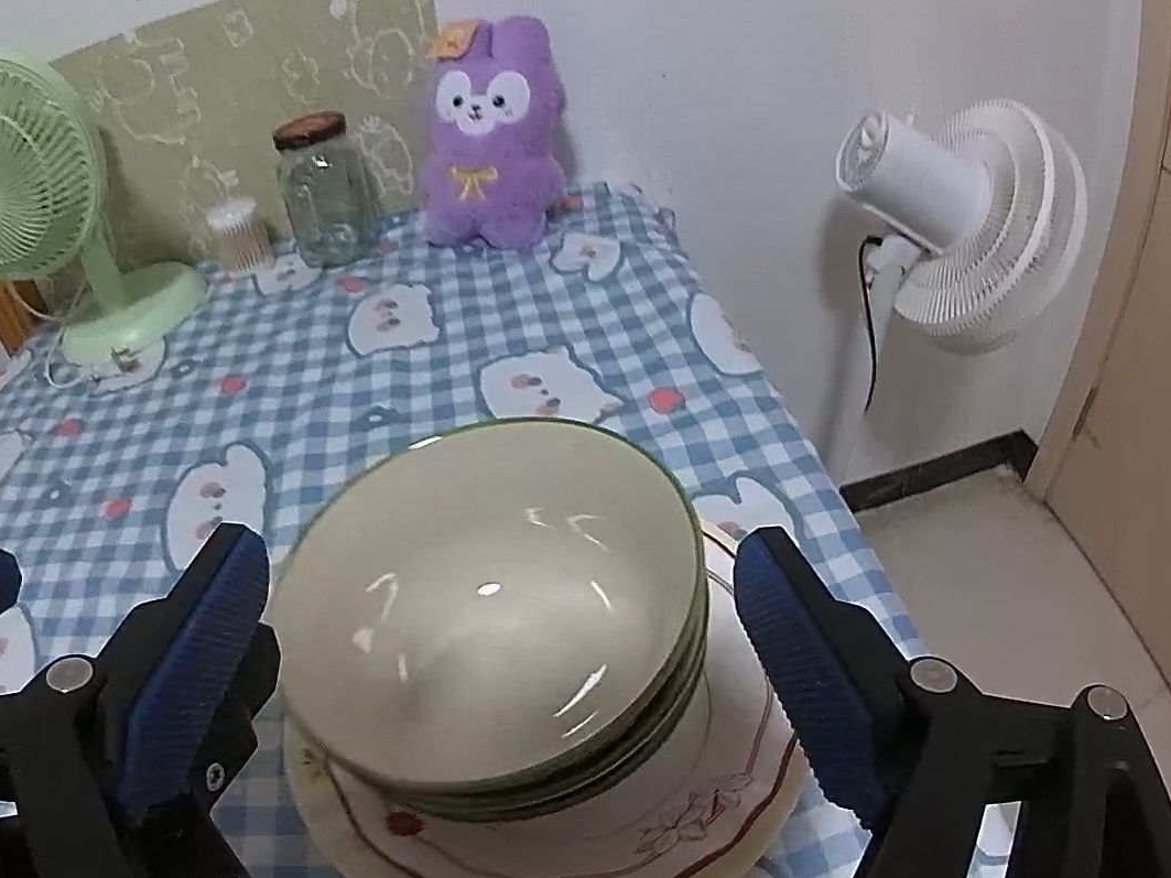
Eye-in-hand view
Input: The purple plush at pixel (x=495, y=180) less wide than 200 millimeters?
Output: yes
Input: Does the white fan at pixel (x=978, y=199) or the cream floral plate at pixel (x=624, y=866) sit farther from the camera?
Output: white fan
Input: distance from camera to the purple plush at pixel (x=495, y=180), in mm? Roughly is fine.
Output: 596
